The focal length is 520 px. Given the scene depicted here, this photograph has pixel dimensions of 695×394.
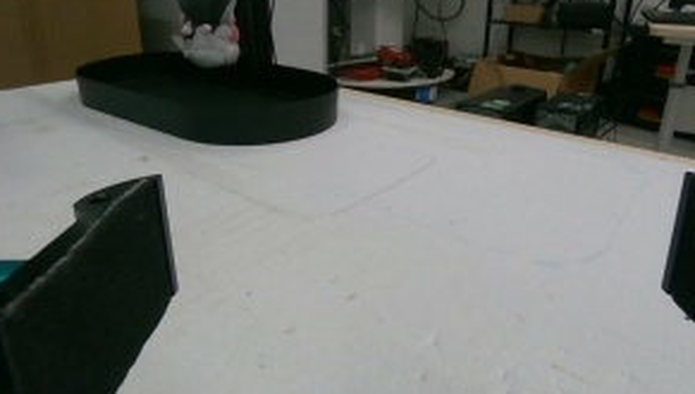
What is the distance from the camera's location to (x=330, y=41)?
2.828m

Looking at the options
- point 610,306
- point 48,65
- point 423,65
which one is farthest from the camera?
point 423,65

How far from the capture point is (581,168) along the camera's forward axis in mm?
362

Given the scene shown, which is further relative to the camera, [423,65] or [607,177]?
[423,65]

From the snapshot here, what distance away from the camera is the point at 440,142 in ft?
1.364

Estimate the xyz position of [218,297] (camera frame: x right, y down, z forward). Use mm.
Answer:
(-55, 43, 226)

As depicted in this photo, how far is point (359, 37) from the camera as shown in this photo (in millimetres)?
2951

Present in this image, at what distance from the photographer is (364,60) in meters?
2.888

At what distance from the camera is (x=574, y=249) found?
0.862 ft

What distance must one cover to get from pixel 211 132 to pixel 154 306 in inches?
12.98

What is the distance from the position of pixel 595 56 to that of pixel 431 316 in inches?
101.91

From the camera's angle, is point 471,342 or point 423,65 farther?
point 423,65

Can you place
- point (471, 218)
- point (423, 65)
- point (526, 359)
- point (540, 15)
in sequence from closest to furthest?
point (526, 359) → point (471, 218) → point (540, 15) → point (423, 65)

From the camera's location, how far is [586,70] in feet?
8.040

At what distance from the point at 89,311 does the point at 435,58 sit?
3205mm

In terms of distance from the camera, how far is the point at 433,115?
48.3cm

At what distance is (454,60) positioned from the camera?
321.6 cm

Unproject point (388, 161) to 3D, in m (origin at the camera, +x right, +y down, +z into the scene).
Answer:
(0.030, -0.026, 0.375)

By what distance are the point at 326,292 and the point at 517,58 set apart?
2791mm

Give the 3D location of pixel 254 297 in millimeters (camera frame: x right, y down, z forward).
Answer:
(-40, 43, 226)

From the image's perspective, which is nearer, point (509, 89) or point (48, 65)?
point (48, 65)

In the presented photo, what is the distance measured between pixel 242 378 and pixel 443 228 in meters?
0.142

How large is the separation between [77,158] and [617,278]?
0.355 m
